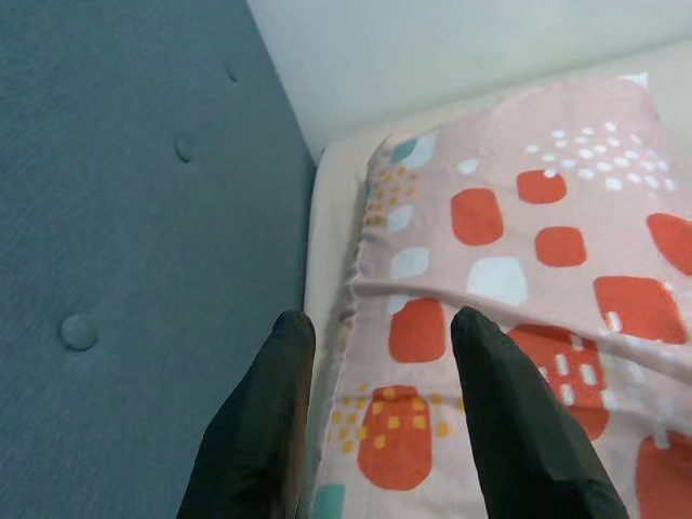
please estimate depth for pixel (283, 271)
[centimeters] about 57.1 centimeters
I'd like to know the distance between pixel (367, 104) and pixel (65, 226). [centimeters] about 66.4 centimeters
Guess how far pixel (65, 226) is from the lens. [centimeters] about 25.0 centimeters
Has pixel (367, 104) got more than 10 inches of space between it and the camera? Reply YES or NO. YES
